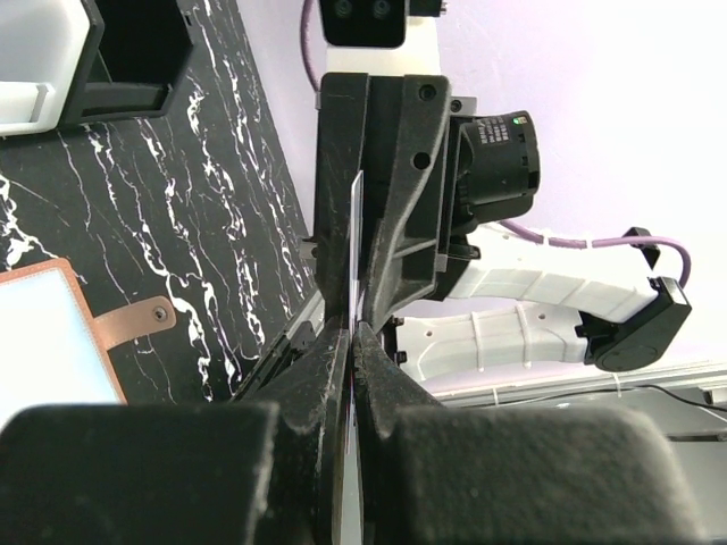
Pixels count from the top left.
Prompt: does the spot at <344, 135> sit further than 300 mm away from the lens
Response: No.

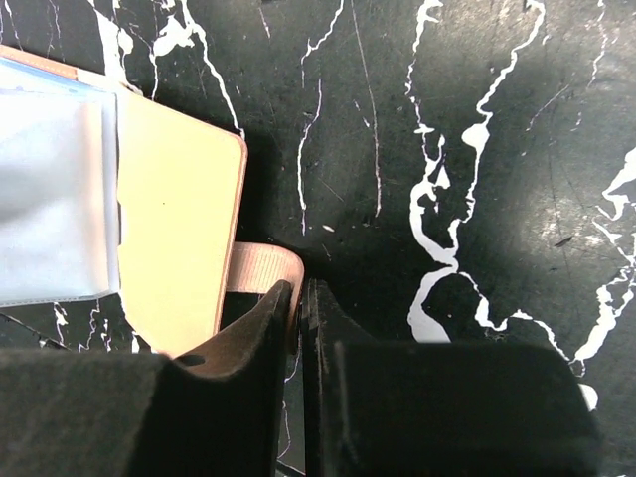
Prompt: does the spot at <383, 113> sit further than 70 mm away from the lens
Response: Yes.

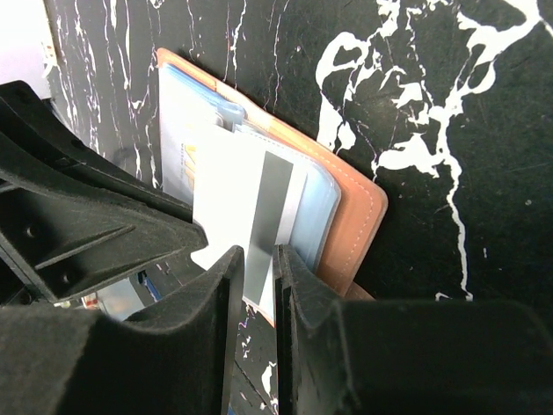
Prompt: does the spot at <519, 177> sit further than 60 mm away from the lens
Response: Yes.

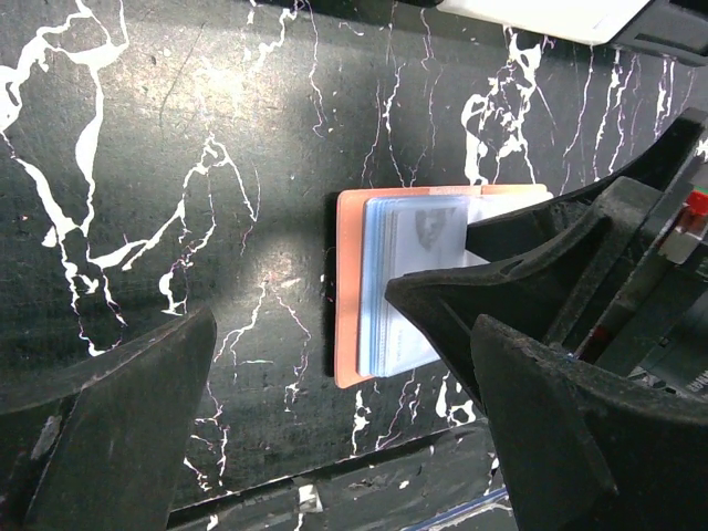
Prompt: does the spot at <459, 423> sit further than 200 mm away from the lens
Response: Yes.

